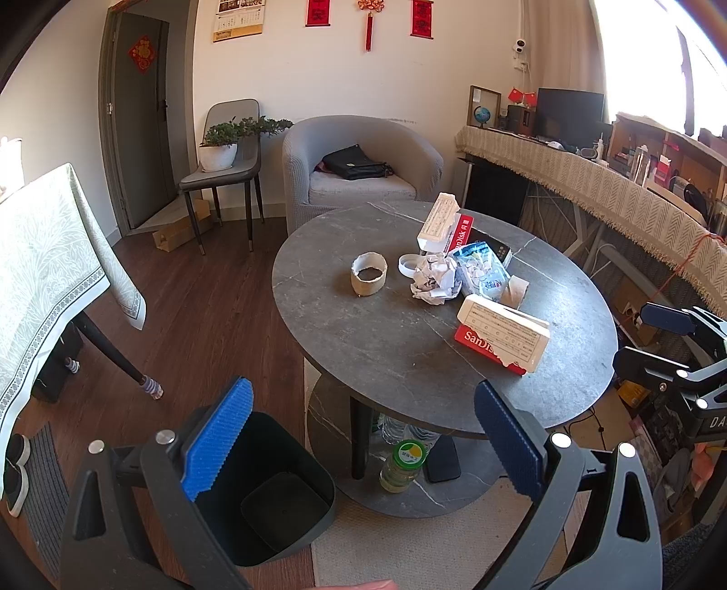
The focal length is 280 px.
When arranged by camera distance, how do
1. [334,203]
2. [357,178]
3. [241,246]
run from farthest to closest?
[241,246] → [357,178] → [334,203]

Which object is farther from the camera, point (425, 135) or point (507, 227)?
point (425, 135)

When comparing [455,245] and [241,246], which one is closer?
[455,245]

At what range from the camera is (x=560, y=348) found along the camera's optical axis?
237 mm

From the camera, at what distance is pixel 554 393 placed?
0.194 metres

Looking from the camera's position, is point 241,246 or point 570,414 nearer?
point 570,414

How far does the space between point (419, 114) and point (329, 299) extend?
1.719 metres

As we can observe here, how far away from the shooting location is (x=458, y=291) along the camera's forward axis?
278mm

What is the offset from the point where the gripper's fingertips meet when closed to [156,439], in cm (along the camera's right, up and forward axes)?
(-6.2, -0.7, -7.1)

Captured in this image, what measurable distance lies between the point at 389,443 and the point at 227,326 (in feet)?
2.440

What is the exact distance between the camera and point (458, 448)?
52.0 cm

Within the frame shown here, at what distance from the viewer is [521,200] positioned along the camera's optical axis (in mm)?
1567

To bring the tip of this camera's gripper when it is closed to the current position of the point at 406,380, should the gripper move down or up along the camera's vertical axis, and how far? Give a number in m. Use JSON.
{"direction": "down", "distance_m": 0.027}

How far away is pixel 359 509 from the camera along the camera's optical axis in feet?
1.673

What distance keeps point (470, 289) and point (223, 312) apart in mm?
1006

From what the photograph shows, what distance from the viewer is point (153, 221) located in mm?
1816

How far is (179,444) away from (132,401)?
96.9cm

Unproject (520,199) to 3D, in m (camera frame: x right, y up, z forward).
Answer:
(1.057, 0.677, 1.558)

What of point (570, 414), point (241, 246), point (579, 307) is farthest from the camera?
point (241, 246)

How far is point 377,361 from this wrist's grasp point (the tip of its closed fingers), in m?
0.095

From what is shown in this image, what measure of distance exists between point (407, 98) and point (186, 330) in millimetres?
1748

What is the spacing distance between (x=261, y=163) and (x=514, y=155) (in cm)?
136.3

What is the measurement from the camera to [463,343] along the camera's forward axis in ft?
0.794

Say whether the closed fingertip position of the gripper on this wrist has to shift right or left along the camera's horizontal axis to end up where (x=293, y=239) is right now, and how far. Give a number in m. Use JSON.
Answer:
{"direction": "left", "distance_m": 0.097}

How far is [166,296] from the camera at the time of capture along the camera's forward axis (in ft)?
3.564

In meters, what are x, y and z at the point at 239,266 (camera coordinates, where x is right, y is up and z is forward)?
(-0.609, 0.172, 1.296)

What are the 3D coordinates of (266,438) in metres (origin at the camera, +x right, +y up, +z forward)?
(-0.181, -0.262, 0.463)
